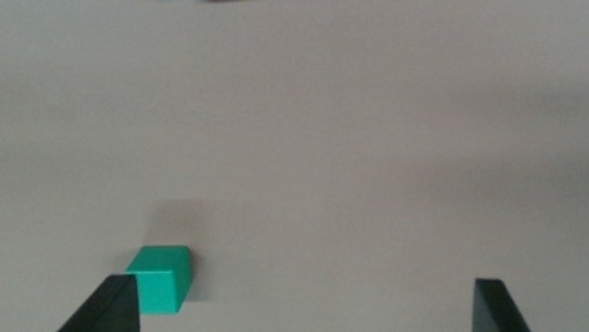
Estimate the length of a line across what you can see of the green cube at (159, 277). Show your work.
True size: about 6.8 cm
Edge pixels: (159, 245), (159, 313)
Size in the image = 313 - 245 = 68 px
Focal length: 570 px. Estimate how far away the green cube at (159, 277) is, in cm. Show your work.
Depth = focal length * true size / size in the image = 570 * 6.8 / 68 = 57.0 cm
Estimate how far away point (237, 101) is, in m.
0.56
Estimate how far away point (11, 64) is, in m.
0.56
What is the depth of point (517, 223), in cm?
59.7
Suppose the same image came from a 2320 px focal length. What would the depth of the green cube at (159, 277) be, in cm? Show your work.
Depth = focal length * true size / size in the image = 2320 * 6.8 / 68 = 232.0 cm
